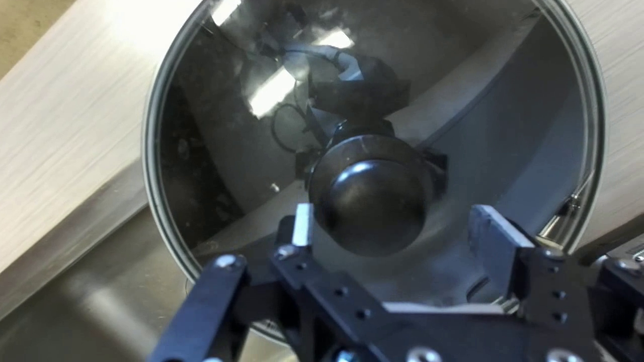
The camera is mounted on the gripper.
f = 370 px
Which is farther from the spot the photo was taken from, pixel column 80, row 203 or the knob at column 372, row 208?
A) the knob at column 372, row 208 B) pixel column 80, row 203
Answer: B
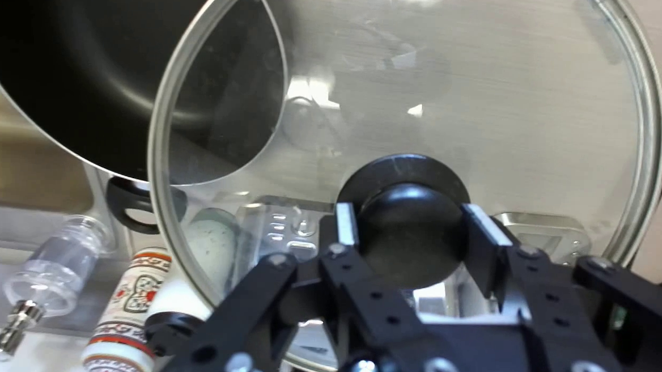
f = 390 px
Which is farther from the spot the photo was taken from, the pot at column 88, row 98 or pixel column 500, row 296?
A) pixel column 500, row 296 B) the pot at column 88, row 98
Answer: B
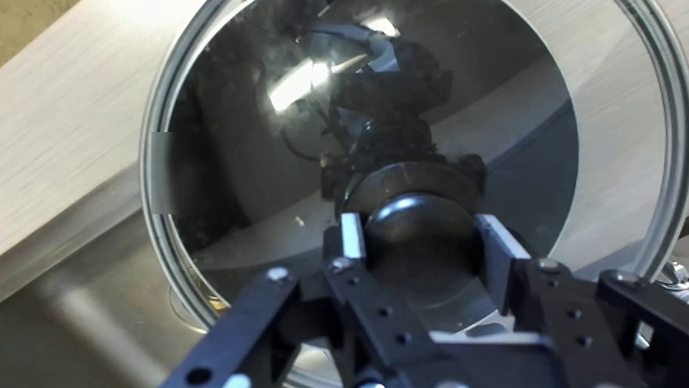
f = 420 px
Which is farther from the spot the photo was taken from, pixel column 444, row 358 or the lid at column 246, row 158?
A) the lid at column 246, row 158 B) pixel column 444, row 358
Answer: A
